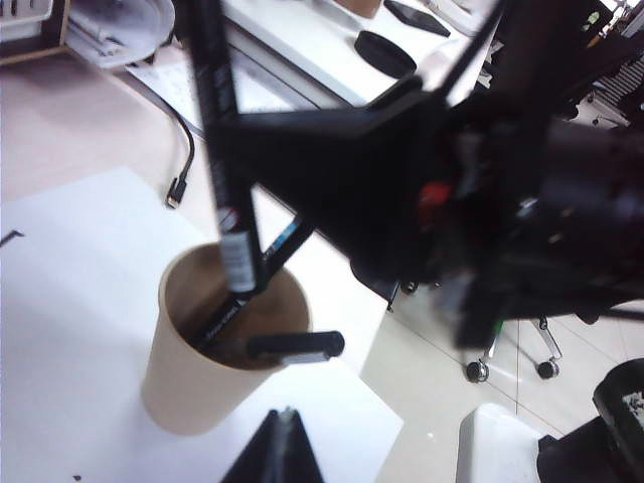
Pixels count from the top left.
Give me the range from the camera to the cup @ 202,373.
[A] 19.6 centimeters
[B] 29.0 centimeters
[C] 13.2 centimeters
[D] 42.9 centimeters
[A]

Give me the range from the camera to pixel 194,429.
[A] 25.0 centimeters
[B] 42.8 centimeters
[A]

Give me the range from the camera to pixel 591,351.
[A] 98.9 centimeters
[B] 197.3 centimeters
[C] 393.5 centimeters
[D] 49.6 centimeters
[B]

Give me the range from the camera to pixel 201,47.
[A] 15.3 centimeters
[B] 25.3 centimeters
[A]

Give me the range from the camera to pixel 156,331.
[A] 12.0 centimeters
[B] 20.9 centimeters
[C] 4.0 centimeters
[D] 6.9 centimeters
[B]

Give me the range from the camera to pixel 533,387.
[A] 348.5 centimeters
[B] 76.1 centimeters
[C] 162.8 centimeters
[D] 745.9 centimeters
[C]

